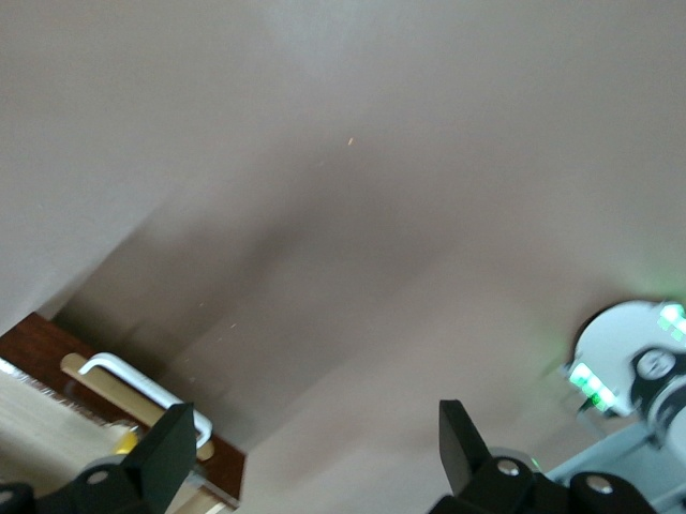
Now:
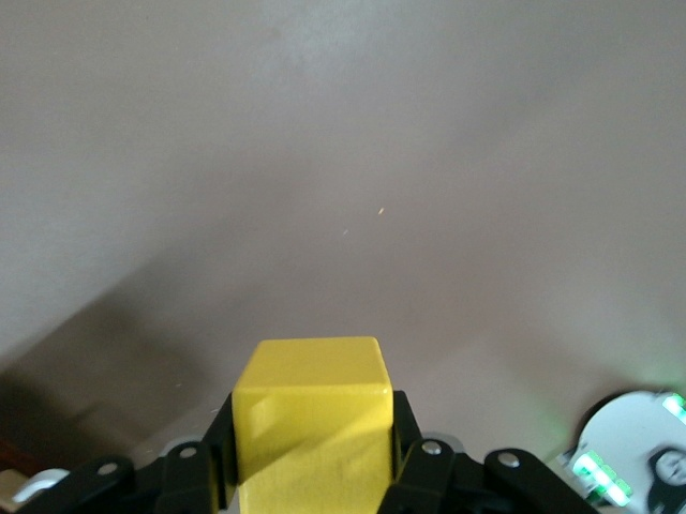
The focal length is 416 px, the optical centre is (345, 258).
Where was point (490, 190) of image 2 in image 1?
[452, 111]
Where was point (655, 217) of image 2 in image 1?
[634, 123]
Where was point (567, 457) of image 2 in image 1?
[567, 369]
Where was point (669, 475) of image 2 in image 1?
[648, 372]
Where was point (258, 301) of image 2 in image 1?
[256, 229]
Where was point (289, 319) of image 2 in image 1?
[284, 244]
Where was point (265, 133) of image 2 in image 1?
[240, 82]
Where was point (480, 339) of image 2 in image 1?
[463, 256]
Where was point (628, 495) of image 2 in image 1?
[615, 394]
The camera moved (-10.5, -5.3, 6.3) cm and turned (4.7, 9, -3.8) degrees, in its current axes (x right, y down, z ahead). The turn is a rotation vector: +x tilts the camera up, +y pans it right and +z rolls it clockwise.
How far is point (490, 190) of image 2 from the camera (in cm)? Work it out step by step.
Same point in image 1: (452, 111)
Lens distortion: small
Without the rotation = (452, 111) rotated by (-4.7, -9, 3.8) degrees = (391, 157)
Parallax in x = 391 - 490 = -99 px
Pixels from centre = 391 - 345 = 46 px
Depth = (focal length × move right - pixels from centre × move ahead) / parallax = (416 × (-10.5) - 46 × 6.3) / (-99) = (-4368 - 289.8) / (-99) = -4657.8 / (-99) = 47.0 cm
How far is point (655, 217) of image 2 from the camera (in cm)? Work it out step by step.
Same point in image 1: (634, 123)
Lens distortion: small
Without the rotation = (634, 123) rotated by (-4.7, -9, 3.8) degrees = (548, 185)
Parallax in x = 548 - 655 = -107 px
Pixels from centre = 548 - 345 = 203 px
Depth = (focal length × move right - pixels from centre × move ahead) / parallax = (416 × (-10.5) - 203 × 6.3) / (-107) = (-4368 - 1278.9) / (-107) = -5646.9 / (-107) = 52.8 cm
